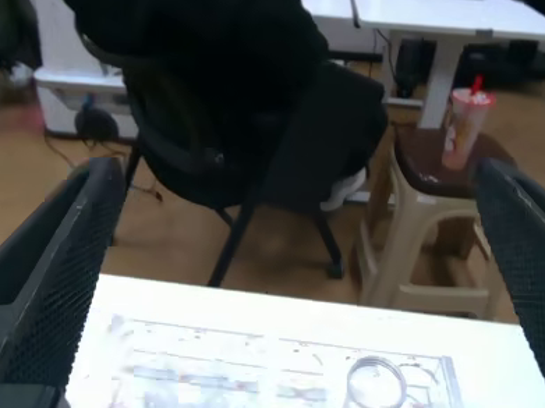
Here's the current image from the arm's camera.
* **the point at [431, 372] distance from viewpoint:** 38 centimetres.
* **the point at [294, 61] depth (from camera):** 82 centimetres.
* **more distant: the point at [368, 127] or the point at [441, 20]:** The point at [441, 20].
